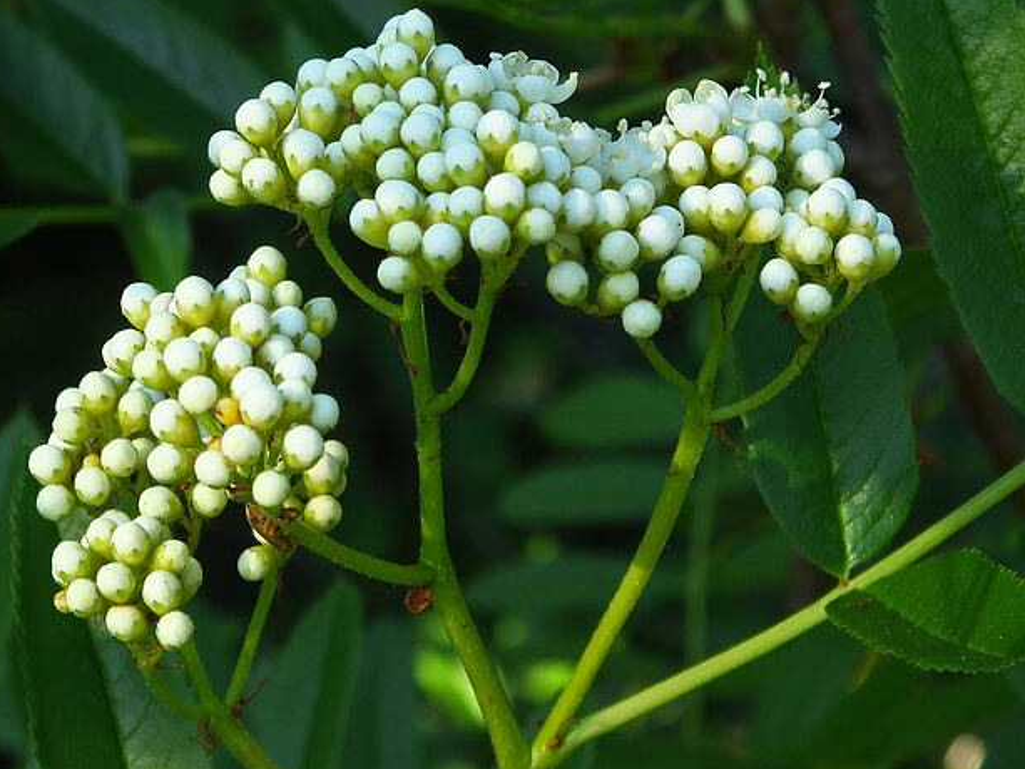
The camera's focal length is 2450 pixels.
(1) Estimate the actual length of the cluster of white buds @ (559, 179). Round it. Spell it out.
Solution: five centimetres
